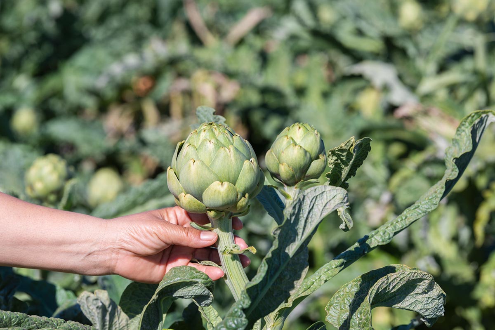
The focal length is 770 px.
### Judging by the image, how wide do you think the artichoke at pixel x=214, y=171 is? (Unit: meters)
0.10 m

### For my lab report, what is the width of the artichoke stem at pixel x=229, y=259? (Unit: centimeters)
2 cm

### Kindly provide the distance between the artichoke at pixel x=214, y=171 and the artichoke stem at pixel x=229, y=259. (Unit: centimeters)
11 cm

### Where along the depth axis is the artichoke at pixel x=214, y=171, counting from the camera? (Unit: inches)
32 in

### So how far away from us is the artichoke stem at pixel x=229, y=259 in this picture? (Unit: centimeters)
84 cm

